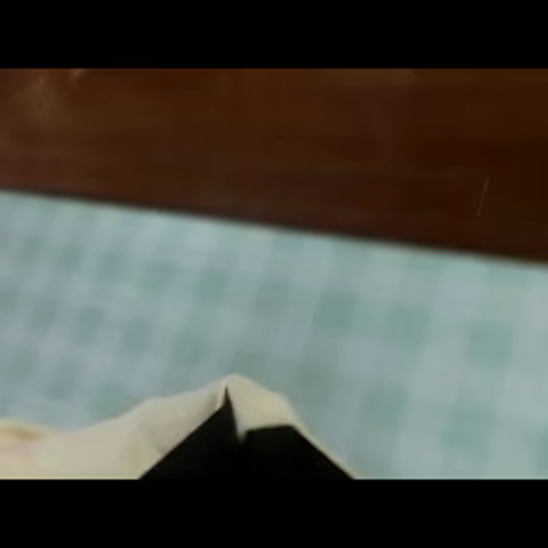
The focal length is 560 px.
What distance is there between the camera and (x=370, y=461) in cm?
51.4

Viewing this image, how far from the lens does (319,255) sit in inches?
23.62

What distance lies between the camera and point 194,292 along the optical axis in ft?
2.126

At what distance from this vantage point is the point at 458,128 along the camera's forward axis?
56.6cm

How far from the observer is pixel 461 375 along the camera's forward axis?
1.673 ft

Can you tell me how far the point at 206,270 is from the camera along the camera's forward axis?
0.650 meters

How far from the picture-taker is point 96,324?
688mm

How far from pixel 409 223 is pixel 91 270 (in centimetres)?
39.2

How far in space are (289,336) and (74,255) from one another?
32.2 cm

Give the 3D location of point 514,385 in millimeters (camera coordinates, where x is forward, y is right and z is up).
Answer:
(491, 242, -71)

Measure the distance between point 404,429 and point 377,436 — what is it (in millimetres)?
25

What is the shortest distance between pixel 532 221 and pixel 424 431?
22.2 centimetres

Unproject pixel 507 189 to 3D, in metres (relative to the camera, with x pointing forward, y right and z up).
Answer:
(0.542, 0.260, 0.111)

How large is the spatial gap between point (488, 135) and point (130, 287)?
426 mm

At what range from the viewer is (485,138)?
556 mm

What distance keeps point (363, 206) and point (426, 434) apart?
24.4cm

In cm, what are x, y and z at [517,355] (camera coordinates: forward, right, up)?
(49.7, 24.7, -4.6)

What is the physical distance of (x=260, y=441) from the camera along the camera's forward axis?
0.158 m
